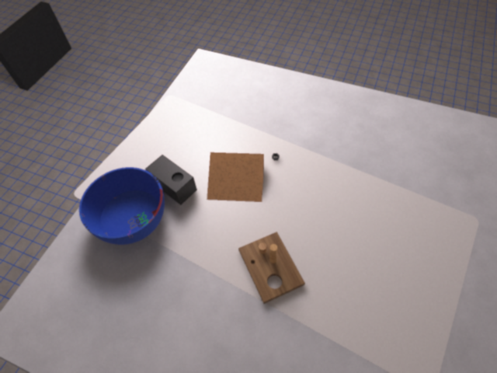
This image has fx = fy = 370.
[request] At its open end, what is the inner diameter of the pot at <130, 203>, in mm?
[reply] 126
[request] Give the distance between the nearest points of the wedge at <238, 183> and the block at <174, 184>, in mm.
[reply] 20
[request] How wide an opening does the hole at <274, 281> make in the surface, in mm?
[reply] 23
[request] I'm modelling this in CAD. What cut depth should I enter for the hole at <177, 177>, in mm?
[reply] 7
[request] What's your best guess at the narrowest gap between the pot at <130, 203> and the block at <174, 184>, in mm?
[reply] 5
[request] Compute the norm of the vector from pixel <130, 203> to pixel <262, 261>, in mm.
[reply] 255
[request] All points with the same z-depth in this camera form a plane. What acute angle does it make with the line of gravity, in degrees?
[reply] 56
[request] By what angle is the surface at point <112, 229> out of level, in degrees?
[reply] 0
